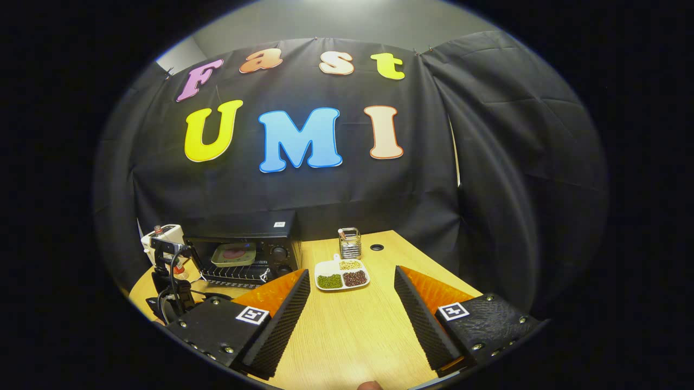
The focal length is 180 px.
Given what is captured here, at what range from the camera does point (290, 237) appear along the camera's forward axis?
394 millimetres

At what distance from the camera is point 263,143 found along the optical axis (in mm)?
615

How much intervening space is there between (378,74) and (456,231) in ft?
3.448

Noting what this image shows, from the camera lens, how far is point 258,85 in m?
0.554

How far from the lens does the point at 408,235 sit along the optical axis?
2.630 ft

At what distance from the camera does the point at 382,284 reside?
412 millimetres

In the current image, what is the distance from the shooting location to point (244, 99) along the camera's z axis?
55.3 centimetres

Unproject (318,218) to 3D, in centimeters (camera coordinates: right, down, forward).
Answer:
(-12.5, 9.5, 71.3)

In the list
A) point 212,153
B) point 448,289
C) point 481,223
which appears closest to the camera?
point 448,289

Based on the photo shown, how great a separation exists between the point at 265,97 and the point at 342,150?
1.481 feet

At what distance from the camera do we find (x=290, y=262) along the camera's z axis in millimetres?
391

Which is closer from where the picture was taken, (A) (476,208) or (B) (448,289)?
(B) (448,289)

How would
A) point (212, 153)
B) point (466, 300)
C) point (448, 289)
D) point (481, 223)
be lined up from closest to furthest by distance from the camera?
1. point (466, 300)
2. point (448, 289)
3. point (212, 153)
4. point (481, 223)

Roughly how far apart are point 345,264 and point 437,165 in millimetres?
683

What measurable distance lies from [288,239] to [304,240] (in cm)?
35.5

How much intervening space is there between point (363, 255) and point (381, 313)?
0.941ft

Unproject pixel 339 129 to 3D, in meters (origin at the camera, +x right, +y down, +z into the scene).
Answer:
(-0.039, -0.323, 0.668)

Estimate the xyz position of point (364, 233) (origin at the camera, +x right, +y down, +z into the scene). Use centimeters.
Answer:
(7.2, 17.7, 76.5)

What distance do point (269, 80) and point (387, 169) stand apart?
0.736 metres

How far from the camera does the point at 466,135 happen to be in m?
0.699

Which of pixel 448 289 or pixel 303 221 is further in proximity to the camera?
pixel 303 221

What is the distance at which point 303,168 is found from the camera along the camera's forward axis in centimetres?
66.6
